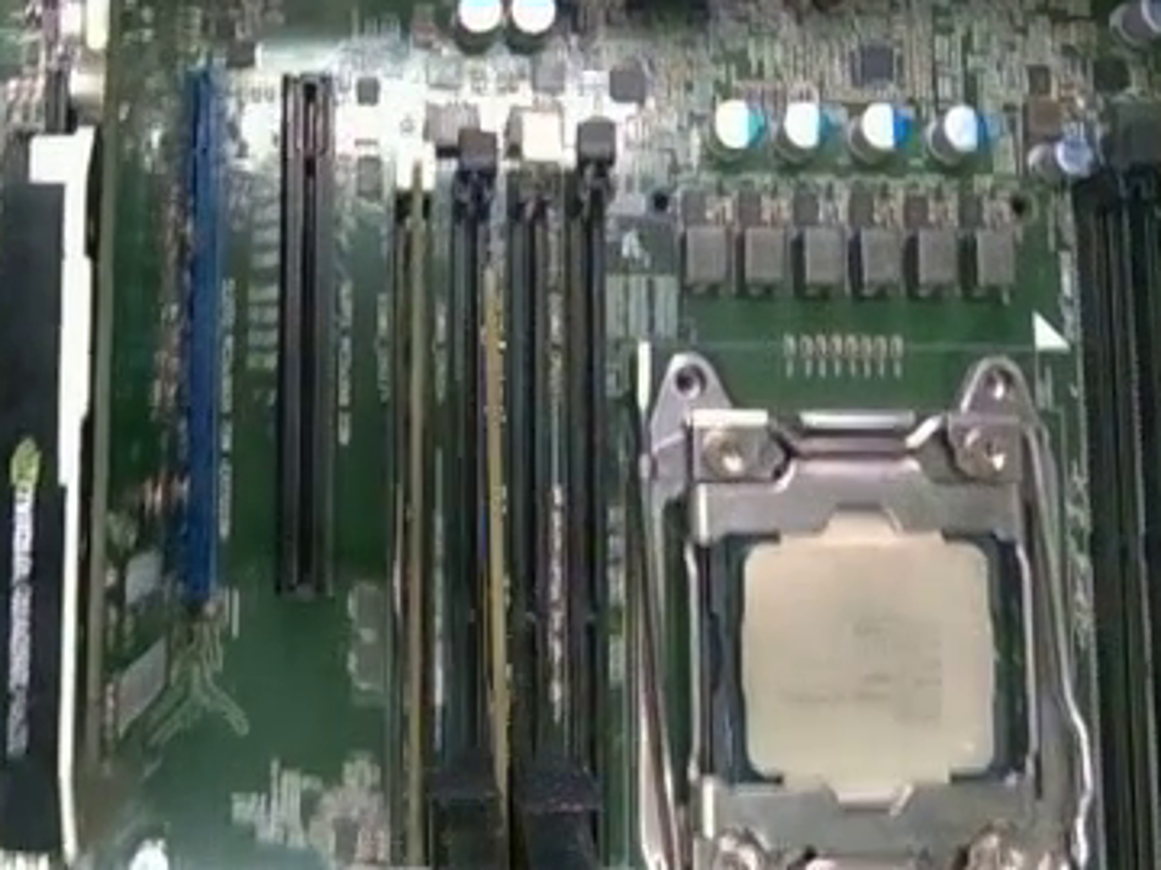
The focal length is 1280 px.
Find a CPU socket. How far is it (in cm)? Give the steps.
Position in the image: (862, 723)
Opposite edges: (633, 648), (1071, 653)
Apparent size = √((1071 - 633)² + (653 - 648)²) = 438 px
Actual size ≈ 7.6 cm
Depth = focal length × actual size / apparent size = 1280 × 7.6 / 438 = 22.2 cm
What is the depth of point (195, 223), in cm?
21.3
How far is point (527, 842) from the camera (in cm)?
13.5
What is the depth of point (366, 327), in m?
0.23
